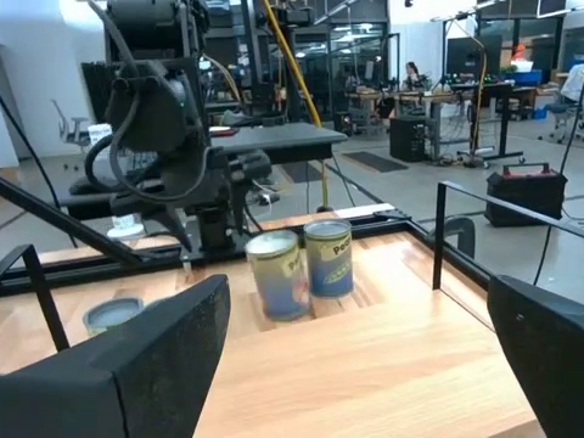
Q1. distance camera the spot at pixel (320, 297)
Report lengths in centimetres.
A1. 56.0cm

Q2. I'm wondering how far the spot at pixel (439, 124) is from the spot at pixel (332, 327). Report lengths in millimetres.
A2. 4072mm

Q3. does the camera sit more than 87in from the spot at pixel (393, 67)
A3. Yes

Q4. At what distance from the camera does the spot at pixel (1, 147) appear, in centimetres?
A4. 443.0cm

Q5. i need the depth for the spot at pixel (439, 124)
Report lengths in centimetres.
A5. 403.0cm

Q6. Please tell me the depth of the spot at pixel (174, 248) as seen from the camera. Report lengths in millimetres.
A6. 744mm

